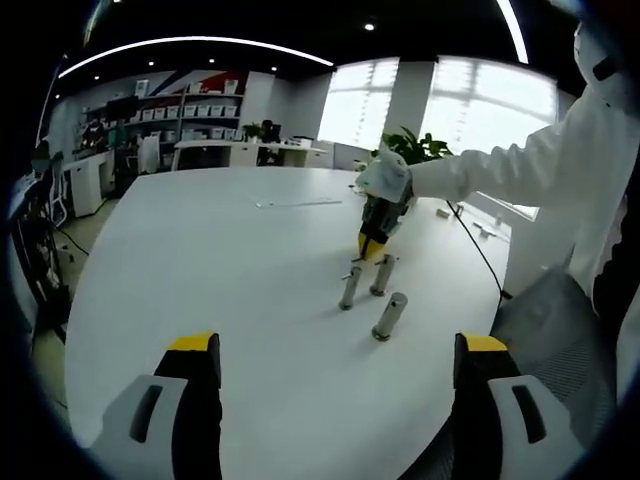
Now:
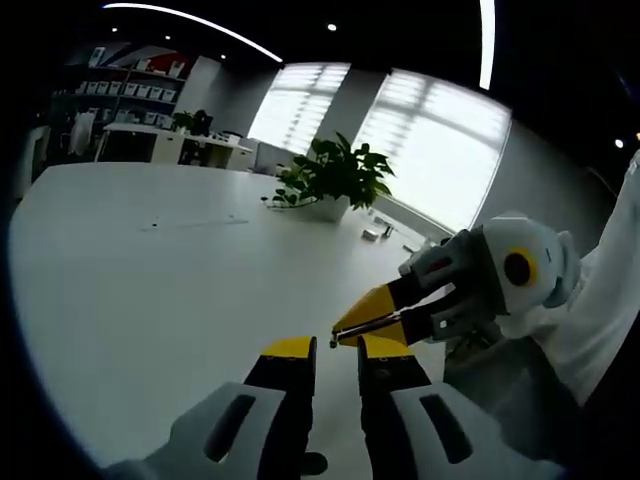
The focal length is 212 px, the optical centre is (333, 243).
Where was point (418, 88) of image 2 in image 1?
[467, 72]
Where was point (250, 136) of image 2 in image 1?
[320, 138]
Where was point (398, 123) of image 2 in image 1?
[456, 109]
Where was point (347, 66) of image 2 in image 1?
[396, 60]
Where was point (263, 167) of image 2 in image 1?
[341, 164]
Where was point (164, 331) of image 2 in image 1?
[297, 257]
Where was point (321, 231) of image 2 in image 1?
hidden
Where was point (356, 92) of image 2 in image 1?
[411, 84]
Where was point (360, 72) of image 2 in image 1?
[410, 64]
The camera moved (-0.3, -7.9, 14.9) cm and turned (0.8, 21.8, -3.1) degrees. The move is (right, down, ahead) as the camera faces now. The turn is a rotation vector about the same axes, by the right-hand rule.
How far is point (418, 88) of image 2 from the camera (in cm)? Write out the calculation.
Same point in image 1: (467, 72)
Lens distortion: too large to triangulate
Estimated depth: about 206.0 cm
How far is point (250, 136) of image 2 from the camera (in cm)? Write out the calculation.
Same point in image 1: (320, 138)
Lens distortion: too large to triangulate
Estimated depth: about 369.6 cm
